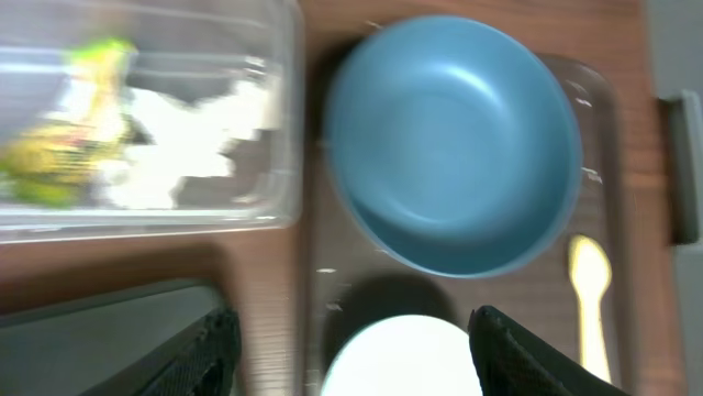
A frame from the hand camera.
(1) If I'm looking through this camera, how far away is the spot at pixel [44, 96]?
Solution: 26.6 cm.
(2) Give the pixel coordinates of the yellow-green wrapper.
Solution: [66, 132]
